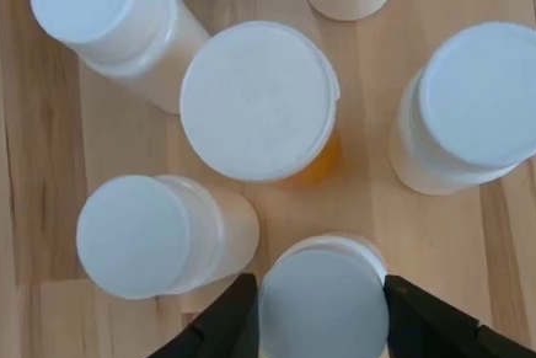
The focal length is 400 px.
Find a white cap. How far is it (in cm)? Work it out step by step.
Location: (497, 84)
Edge pixels: (457, 35), (535, 153)
Size in pixels = √((535 - 457)² + (153 - 35)²) = 141 px
Physical size ≈ 3.4 cm
Depth = focal length × physical size / size in pixels = 400 × 3.4 / 141 = 9.6 cm
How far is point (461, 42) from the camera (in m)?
0.094
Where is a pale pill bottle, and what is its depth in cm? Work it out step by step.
Location: (260, 87)
Edge pixels: (181, 103), (336, 103)
Size in pixels = 336 - 181 = 155 px
Physical size ≈ 4.3 cm
Depth = focal length × physical size / size in pixels = 400 × 4.3 / 155 = 11.1 cm
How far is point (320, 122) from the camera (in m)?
0.104
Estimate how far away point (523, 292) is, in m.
0.157
